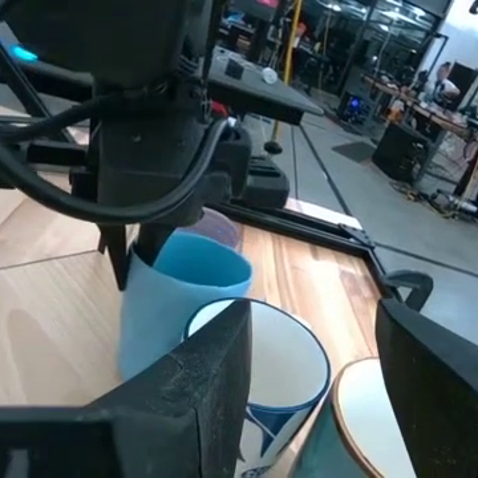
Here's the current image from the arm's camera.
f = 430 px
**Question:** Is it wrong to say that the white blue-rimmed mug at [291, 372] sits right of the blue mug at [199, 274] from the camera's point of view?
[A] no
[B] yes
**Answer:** [A] no

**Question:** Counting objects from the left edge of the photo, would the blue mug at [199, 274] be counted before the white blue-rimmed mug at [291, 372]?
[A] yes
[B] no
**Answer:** [A] yes

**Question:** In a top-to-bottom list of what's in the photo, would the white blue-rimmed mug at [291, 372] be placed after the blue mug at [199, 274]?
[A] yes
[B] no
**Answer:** [A] yes

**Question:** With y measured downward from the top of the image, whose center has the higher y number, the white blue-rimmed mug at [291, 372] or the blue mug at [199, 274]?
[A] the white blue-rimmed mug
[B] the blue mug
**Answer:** [A] the white blue-rimmed mug

